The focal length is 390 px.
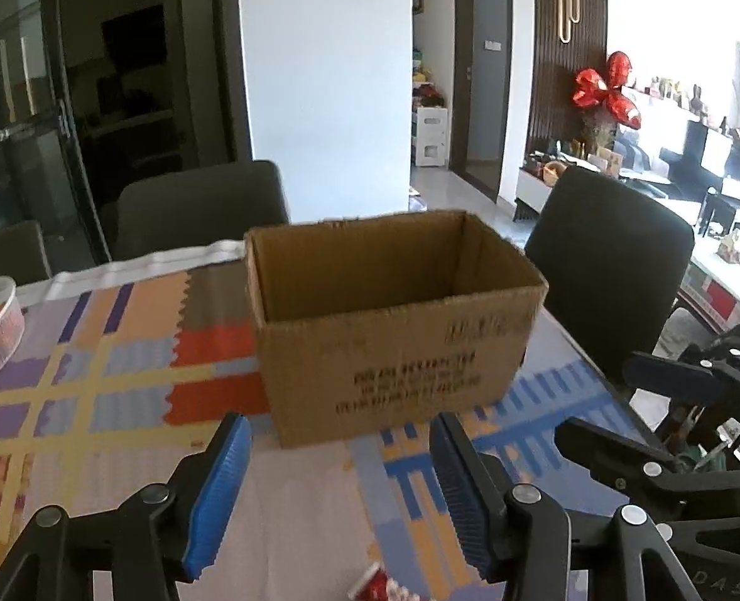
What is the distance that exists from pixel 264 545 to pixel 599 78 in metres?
2.853

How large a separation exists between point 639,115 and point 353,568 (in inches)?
111.87

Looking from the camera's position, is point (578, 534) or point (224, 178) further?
point (224, 178)

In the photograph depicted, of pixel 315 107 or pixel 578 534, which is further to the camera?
pixel 315 107

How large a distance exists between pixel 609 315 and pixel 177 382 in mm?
771

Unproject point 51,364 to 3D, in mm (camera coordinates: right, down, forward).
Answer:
(-437, 83, 393)

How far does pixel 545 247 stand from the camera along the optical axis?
2.693 feet

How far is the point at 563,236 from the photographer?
2.559 feet

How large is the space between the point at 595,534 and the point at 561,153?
2.615 m

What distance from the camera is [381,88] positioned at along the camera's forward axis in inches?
49.33

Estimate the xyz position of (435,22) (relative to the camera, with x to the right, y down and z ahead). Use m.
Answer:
(0.688, -2.720, 3.026)

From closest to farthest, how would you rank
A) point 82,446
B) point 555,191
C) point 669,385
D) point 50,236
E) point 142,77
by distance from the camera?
point 669,385, point 82,446, point 555,191, point 50,236, point 142,77

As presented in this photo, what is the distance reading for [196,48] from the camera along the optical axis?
1120mm

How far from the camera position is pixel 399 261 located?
1.337 feet

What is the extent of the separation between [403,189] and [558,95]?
1.581 m

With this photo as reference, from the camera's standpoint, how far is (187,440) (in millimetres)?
326

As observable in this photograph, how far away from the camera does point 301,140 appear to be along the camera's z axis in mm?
1295

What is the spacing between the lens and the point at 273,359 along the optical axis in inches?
10.01

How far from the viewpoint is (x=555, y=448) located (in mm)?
327

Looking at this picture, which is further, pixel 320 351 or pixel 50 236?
pixel 50 236

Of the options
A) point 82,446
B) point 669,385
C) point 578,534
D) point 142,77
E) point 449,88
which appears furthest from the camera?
point 449,88

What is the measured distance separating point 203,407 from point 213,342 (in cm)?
10.3

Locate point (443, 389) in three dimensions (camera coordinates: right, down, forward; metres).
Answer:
(0.065, 0.077, 0.327)
